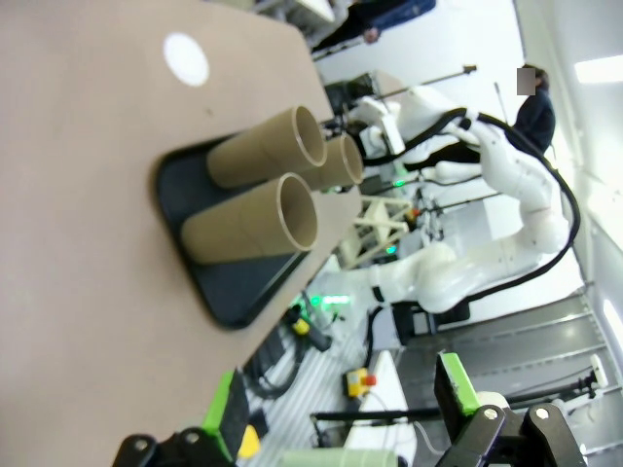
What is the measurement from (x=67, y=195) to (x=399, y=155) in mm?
583

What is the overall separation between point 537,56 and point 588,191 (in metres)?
1.62

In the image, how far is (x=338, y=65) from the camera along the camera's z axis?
292.3 centimetres

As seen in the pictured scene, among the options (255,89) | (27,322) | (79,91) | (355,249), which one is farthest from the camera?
(355,249)

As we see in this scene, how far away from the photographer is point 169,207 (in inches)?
16.60

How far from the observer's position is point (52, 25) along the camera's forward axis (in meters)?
0.27

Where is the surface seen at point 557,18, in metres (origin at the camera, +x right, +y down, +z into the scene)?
(2.426, -2.191, 2.404)

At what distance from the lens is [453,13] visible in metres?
2.36

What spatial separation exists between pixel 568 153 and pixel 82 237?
4371 mm

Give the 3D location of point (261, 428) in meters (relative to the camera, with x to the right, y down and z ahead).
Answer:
(-0.107, 0.397, 0.672)

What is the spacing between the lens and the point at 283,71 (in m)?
0.79

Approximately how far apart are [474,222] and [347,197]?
5.898ft

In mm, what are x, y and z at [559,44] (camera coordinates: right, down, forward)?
(2474, -1962, 2545)

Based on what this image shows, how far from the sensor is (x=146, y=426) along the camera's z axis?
0.32m

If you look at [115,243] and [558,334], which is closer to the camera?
[115,243]

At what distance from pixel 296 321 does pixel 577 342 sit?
12.218 ft

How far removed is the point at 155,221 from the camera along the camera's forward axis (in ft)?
1.31

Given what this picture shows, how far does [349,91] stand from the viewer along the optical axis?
9.665 ft

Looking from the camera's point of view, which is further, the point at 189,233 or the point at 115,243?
the point at 189,233

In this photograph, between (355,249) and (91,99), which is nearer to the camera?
(91,99)

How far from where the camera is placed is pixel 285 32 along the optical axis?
2.786 ft

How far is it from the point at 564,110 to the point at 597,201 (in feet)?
3.49

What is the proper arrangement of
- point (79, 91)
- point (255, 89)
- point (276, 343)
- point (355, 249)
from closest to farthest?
point (79, 91), point (255, 89), point (276, 343), point (355, 249)
